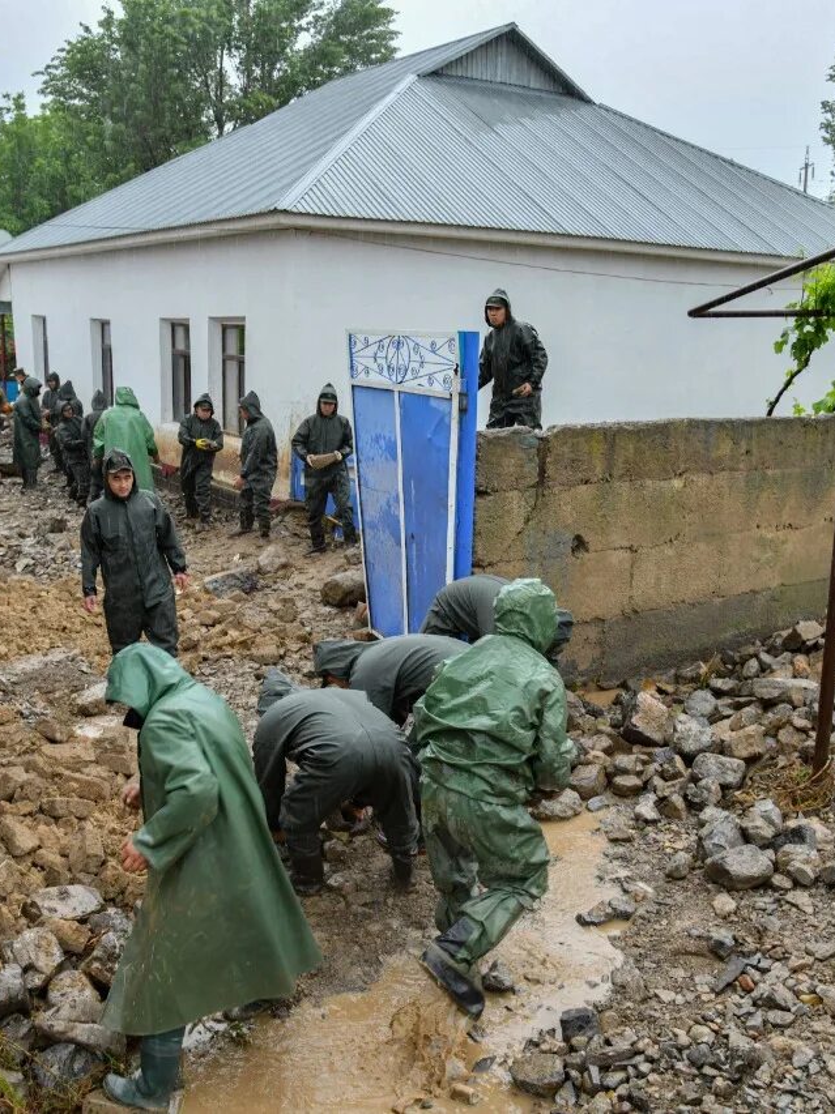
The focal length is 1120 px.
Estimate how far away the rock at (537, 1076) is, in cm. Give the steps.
Edges: (510, 1074), (565, 1074)
True span ~ 17.9 cm
Span in pixels = 565 - 510 = 55 px
Depth = focal length * true span / span in pixels = 1120 * 17.9 / 55 = 364.5 cm
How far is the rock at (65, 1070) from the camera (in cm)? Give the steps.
Edges: (30, 1074), (100, 1058)
True span ~ 22.8 cm
Span in pixels = sqrt((100 - 30)**2 + (1074 - 1058)**2) = 72 px
Depth = focal length * true span / span in pixels = 1120 * 22.8 / 72 = 354.7 cm
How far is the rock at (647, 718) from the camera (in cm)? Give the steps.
Edges: (647, 690), (647, 746)
True span ~ 30.9 cm
Span in pixels = 746 - 690 = 56 px
Depth = focal length * true span / span in pixels = 1120 * 30.9 / 56 = 618.0 cm
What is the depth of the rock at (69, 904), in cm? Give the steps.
Edges: (26, 902), (103, 902)
True span ~ 29.7 cm
Span in pixels = 103 - 26 = 77 px
Depth = focal length * true span / span in pixels = 1120 * 29.7 / 77 = 432.0 cm
